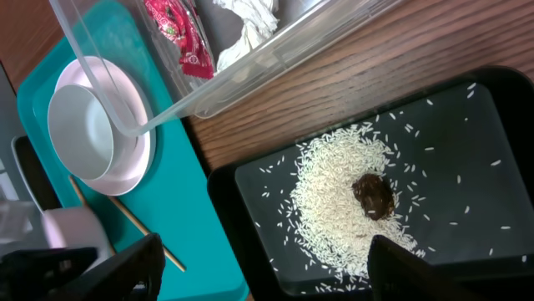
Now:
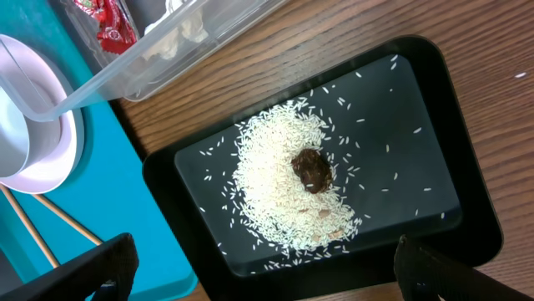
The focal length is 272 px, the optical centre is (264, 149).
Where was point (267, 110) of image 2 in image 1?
[330, 133]
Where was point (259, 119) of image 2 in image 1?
[321, 142]
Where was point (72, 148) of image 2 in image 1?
[144, 157]
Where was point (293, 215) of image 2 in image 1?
[350, 239]
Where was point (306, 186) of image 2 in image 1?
[367, 211]
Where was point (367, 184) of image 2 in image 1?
[433, 215]
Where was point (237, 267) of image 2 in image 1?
[287, 285]
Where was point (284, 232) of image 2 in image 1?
[339, 256]
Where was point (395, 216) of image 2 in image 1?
[464, 253]
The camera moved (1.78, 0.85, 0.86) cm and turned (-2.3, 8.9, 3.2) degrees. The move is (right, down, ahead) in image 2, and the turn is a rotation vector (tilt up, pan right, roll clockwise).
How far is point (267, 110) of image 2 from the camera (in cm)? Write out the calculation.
Same point in image 1: (330, 133)
Lens distortion: small
With the camera's turn undone = (330, 133) rotated by (2.3, -8.9, -3.2) degrees = (285, 120)
Parallax in x = 285 - 267 = 18 px
Pixels from centre = 285 - 264 = 21 px
Depth = (focal length × move right - pixels from centre × move ahead) / parallax = (272 × 1.78 - 21 × 0.86) / 18 = (484.16 - 18.06) / 18 = 466.1 / 18 = 25.9 cm
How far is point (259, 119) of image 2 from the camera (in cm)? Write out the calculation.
Same point in image 1: (321, 142)
Lens distortion: small
With the camera's turn undone = (321, 142) rotated by (2.3, -8.9, -3.2) degrees = (277, 129)
Parallax in x = 277 - 259 = 18 px
Pixels from centre = 277 - 264 = 13 px
Depth = (focal length × move right - pixels from centre × move ahead) / parallax = (272 × 1.78 - 13 × 0.86) / 18 = (484.16 - 11.18) / 18 = 472.98 / 18 = 26.3 cm
